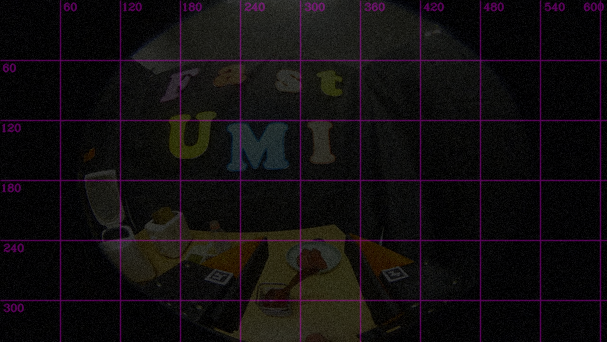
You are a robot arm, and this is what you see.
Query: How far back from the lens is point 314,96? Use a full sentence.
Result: Looking through the camera, point 314,96 is about 89.4 cm away.
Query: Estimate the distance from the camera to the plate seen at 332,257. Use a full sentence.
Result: The image puts the plate seen at 332,257 at a depth of 46.8 cm.
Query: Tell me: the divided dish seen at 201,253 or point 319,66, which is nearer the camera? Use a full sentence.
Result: Depth-wise, of the divided dish seen at 201,253 and point 319,66, the nearer is the divided dish seen at 201,253.
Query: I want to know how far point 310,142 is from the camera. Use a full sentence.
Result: In this image, the depth of point 310,142 is roughly 88.9 cm.
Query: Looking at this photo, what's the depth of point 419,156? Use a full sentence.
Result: From the lens, point 419,156 is about 63.5 cm away.
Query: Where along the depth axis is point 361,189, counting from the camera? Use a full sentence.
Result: Point 361,189 appears at a camera distance of 90.3 cm.
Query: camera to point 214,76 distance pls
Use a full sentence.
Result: Seen from the camera, point 214,76 lies at a depth of 68.2 cm.
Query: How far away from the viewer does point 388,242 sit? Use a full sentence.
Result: The depth of point 388,242 is 67.8 cm.
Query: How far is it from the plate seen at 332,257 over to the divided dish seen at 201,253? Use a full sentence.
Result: The real-world distance between the plate seen at 332,257 and the divided dish seen at 201,253 is approximately 52.6 cm.
